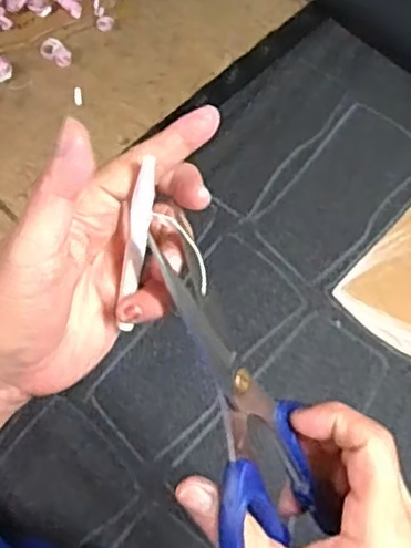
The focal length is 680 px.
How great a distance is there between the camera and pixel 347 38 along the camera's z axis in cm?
73.4

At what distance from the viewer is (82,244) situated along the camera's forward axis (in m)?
0.275

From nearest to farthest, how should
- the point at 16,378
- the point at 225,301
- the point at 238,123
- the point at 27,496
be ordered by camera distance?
the point at 16,378 < the point at 27,496 < the point at 225,301 < the point at 238,123

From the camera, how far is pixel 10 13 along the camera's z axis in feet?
2.207

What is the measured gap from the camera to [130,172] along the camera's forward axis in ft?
0.908

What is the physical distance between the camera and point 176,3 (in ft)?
2.395

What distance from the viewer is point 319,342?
615 millimetres

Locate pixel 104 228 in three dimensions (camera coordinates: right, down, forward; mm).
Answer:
(-42, -19, 284)

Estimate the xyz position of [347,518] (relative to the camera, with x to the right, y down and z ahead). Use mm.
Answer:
(54, 94, 317)

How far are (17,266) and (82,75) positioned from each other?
47.7 cm

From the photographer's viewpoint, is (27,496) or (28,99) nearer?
(27,496)

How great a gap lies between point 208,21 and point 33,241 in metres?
0.555

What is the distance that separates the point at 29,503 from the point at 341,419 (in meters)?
0.300

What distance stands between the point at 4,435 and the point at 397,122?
0.466m

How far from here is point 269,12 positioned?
0.737m

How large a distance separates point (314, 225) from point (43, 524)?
1.097ft

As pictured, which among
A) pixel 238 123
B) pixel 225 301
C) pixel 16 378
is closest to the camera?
pixel 16 378

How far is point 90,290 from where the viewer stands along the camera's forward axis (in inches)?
11.69

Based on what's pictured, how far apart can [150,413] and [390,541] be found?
0.277 meters

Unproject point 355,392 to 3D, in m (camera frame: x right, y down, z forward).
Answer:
(0.115, 0.088, 0.609)

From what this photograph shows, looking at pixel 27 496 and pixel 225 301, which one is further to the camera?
pixel 225 301

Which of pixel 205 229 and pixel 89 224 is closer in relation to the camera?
pixel 89 224

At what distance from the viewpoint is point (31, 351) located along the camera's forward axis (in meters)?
0.266
